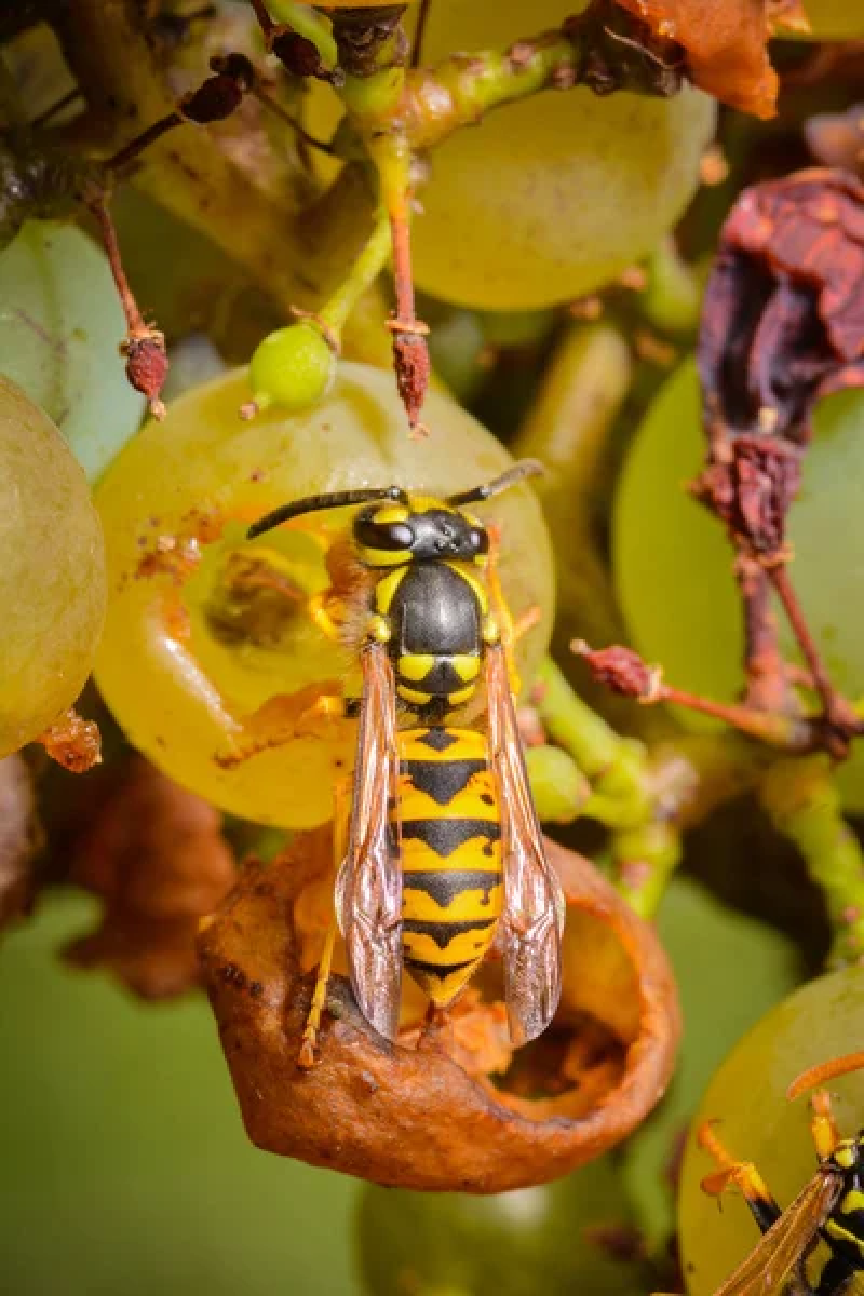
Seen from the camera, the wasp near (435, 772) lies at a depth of 2.9 in.
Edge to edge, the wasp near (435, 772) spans 0.2 in.
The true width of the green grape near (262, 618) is 0.5 in.
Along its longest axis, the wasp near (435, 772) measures 0.6 in.
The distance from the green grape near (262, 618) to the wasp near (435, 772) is 0.3 in.
